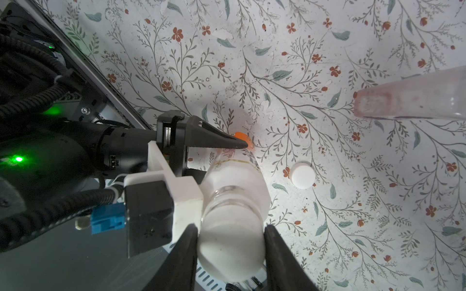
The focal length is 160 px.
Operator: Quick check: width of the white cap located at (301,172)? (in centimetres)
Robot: 3.9cm
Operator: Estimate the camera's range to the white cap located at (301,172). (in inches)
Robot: 10.5in
